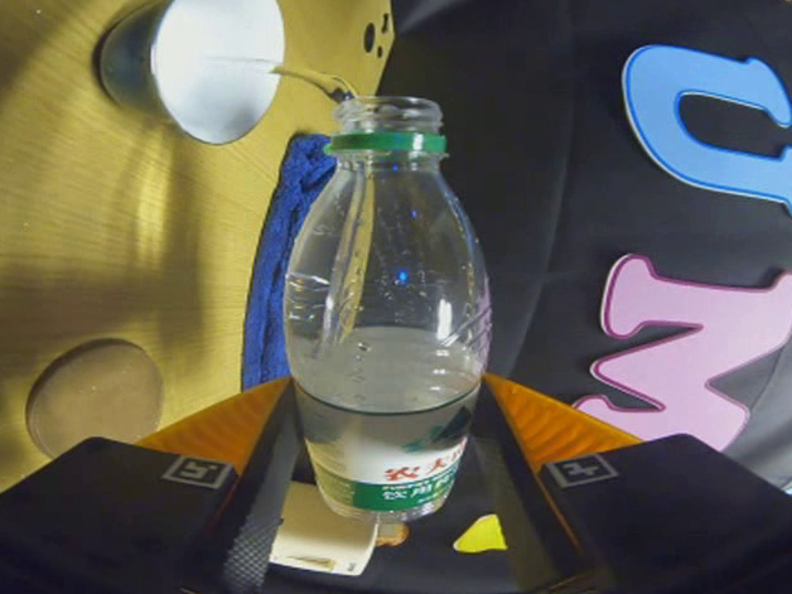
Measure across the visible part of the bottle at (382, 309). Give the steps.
True size ≈ 6.1 cm
Edge pixels: (284, 309), (489, 309)
Size in the image = 489 − 284 = 205 px
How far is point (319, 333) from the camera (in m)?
0.105
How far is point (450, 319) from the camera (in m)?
0.104
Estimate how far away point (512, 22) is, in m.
0.487
